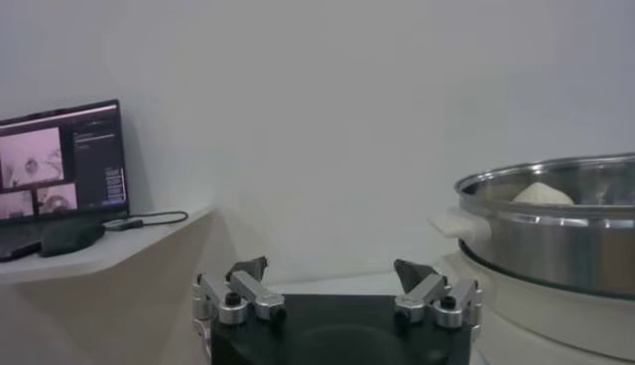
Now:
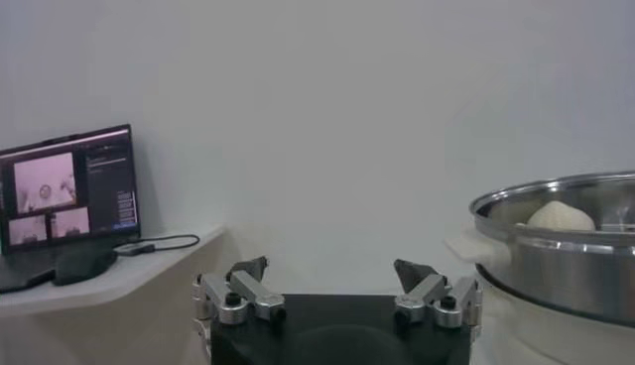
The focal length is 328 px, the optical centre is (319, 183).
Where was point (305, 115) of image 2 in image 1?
[296, 95]
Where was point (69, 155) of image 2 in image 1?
[56, 130]
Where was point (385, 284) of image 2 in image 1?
[372, 264]
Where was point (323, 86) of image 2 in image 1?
[316, 66]
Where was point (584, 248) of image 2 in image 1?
[562, 222]
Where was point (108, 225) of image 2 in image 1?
[96, 202]
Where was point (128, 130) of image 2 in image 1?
[116, 105]
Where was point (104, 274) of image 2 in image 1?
[91, 246]
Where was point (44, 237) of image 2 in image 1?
[30, 212]
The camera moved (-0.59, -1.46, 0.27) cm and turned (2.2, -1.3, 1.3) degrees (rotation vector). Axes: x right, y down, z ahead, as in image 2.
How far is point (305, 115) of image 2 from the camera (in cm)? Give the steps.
Match in image 1: (296, 95)
Lens distortion: small
With the camera's turn undone = (296, 95) rotated by (-2.2, 1.3, -1.3) degrees = (302, 109)
Parallax in y = 109 − 115 = -6 px, too small to triangulate
Depth ≈ 68.9 cm
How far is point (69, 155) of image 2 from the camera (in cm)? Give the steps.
Match in image 1: (56, 130)
Lens distortion: small
With the camera's turn undone = (56, 130) rotated by (-2.2, 1.3, -1.3) degrees = (68, 149)
Parallax in y = 149 − 155 = -6 px, too small to triangulate
Depth ≈ 74.4 cm
